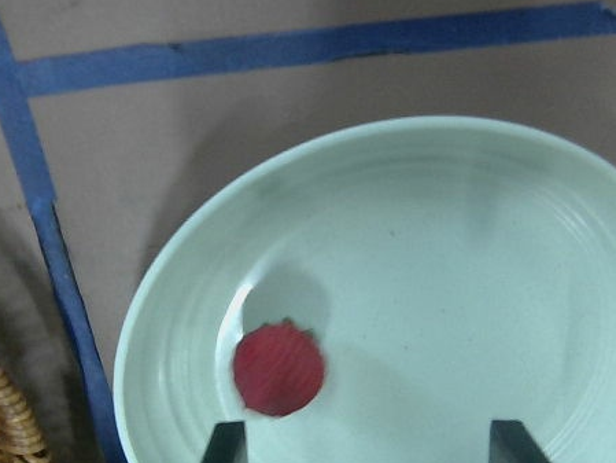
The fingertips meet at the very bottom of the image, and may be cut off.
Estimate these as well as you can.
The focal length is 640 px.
- does the gripper need to shift right to line up with the strawberry at [277, 357]
- no
- What side-to-side motion aligns the claw with the plate at [479, 274]?
- right: 1.6 in
- What vertical correction in the tool frame aligns the tool tip with the plate at [479, 274]?
- up: 1.3 in
